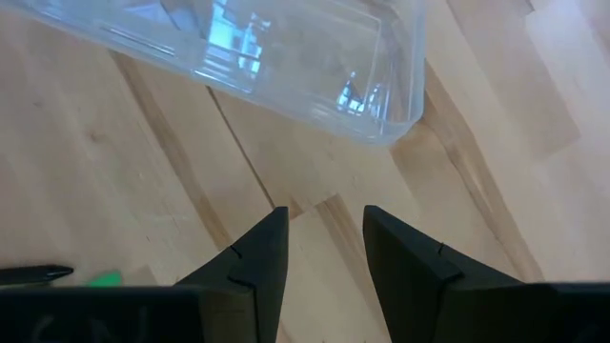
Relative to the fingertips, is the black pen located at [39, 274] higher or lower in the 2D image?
Lower.
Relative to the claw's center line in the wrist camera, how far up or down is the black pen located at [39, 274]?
7.5cm down.
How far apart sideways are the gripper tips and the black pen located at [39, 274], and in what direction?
17.8cm to the left.
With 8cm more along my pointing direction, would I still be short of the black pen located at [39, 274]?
No.
